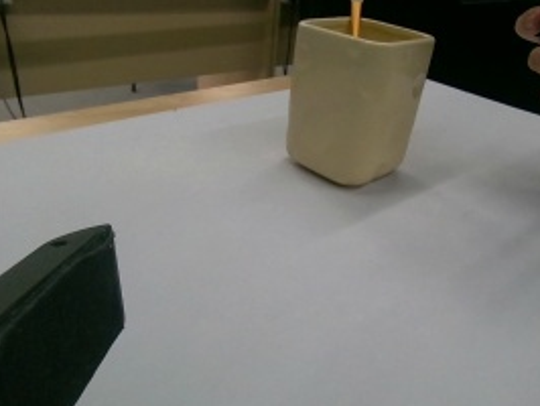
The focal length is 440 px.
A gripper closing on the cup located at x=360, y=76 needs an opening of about 10.0 centimeters.
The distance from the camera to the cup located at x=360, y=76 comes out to 29.9 centimeters.
